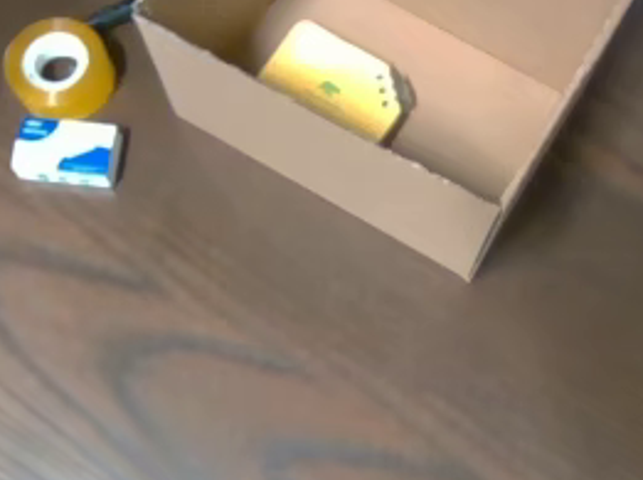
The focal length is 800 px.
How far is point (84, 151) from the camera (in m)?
0.428
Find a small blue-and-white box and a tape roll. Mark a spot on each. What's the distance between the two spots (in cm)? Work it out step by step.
Small blue-and-white box: pixel (65, 148), depth ≈ 42.8 cm
Tape roll: pixel (57, 67), depth ≈ 44.6 cm
Offset in the image plane ≈ 5.1 cm
Depth offset = 44.6 - 42.8 = 1.8 cm
Straight-line distance = sqrt(offset in the image plane^2 + depth offset^2) = sqrt(5.1^2 + 1.8^2) = 5.4 cm
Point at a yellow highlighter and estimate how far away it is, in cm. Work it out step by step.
Position in the image: (343, 82)
Edges: (280, 47), (402, 115)
Size in pixels = sqrt((402 - 280)^2 + (115 - 47)^2) = 140 px
Real size ≈ 8.0 cm
Depth = focal length * real size / size in pixels = 800 * 8.0 / 140 = 45.7 cm
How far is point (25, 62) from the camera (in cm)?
43.4
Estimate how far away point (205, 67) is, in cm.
37.9
